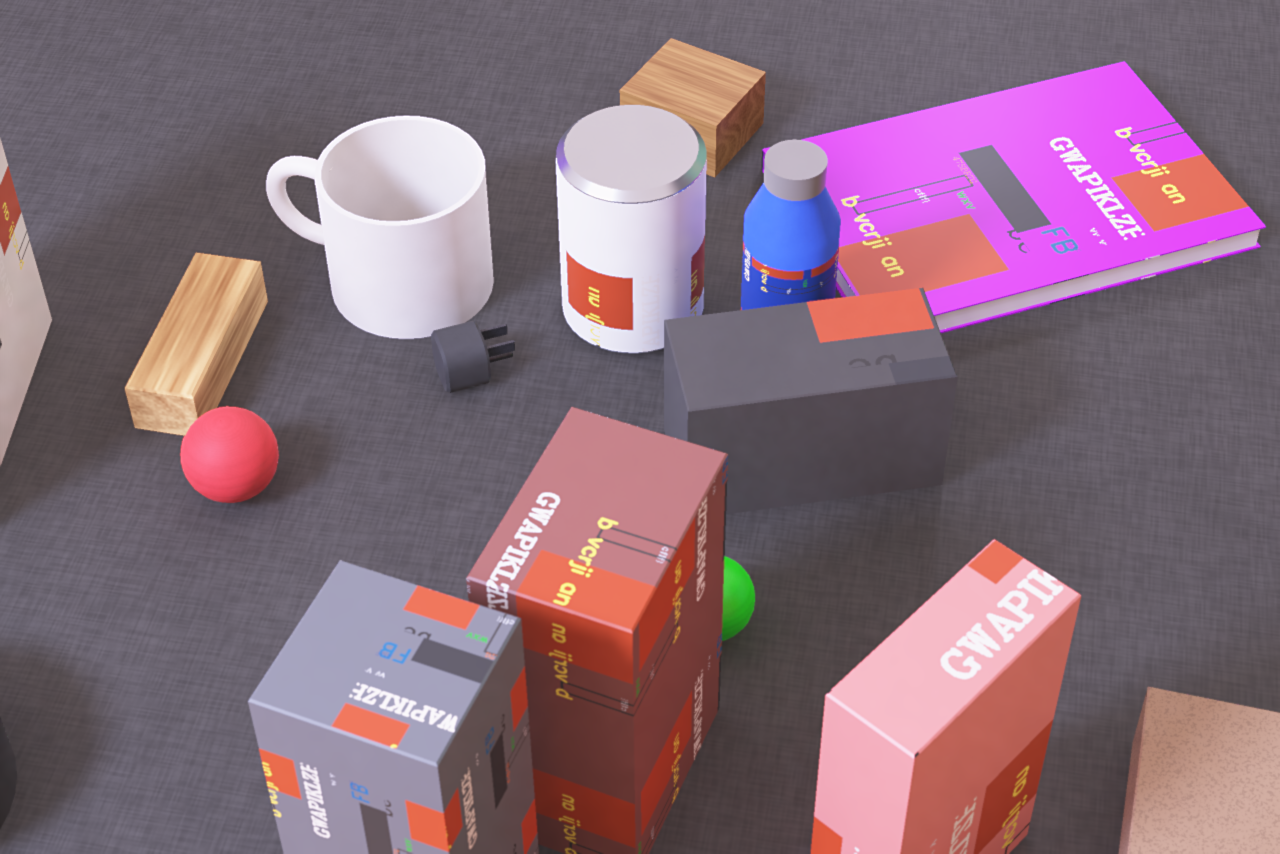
What's the camera depth reading for the spot at column 581, row 5, in cm? Number only.
132.1

From the box at column 613, row 624, how far is the charger at column 467, row 354, in cm? Number only.
32.5

Tell me how far it is between the can at column 631, row 225 and the mug at column 398, row 257. [cm] Number only.
12.3

In this picture, how far from the camera is the charger at column 467, row 354, in cm? Number only.
107.5

For this photo, is the box at column 613, row 624 or the can at column 631, row 225 closer to the camera?
box

Estimate the camera's range to the mug at column 398, row 257. [cm] Number only.
107.9

closer one? the spot at column 526, row 533 / the spot at column 298, row 180
spot at column 526, row 533

